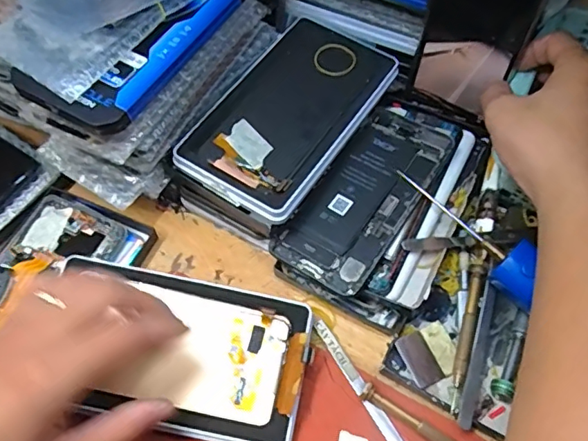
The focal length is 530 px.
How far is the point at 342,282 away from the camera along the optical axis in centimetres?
37.1

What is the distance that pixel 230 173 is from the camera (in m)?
0.384

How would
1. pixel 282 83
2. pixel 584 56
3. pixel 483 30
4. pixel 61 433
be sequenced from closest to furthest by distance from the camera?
1. pixel 61 433
2. pixel 584 56
3. pixel 483 30
4. pixel 282 83

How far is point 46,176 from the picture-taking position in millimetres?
428

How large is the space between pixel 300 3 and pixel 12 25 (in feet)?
0.743

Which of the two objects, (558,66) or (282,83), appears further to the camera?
(282,83)

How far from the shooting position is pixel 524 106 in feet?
1.082

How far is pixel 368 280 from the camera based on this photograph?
0.372 metres

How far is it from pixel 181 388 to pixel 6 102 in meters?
0.267

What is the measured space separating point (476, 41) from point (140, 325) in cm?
31.1

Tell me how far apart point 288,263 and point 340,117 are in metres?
0.121

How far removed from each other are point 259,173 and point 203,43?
98 millimetres

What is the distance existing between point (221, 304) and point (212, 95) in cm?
16.6

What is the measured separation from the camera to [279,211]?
365 mm

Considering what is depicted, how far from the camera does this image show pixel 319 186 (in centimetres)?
41.0

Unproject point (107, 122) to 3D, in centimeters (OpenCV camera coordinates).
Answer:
(-11.4, -6.0, 32.2)

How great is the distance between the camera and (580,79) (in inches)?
12.80

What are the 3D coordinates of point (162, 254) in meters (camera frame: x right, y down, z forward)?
(-0.104, 0.026, 0.415)

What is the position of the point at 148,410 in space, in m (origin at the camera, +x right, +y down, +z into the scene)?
(-0.081, 0.106, 0.293)

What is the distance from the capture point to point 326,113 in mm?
413

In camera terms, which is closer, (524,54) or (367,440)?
(367,440)

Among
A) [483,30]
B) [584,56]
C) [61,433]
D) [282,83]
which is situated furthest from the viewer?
[282,83]

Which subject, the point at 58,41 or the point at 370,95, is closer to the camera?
the point at 58,41
